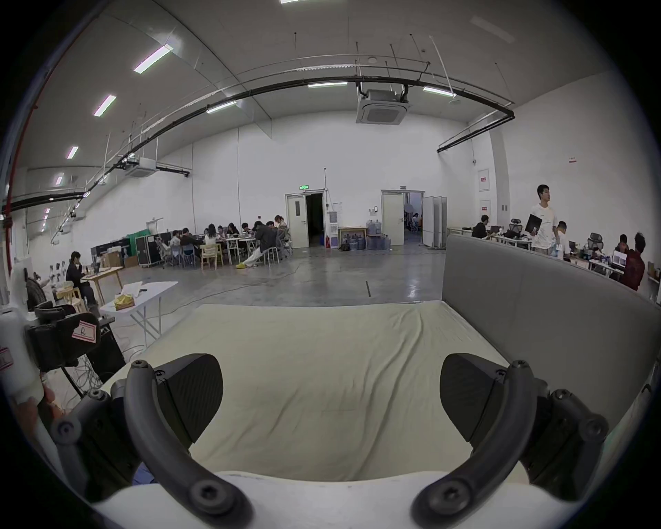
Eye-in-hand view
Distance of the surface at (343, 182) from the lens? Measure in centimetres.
I'd estimate 697 centimeters.
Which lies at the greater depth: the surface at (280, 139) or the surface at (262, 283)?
My answer is the surface at (280, 139).
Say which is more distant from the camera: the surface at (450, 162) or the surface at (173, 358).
Farther: the surface at (450, 162)
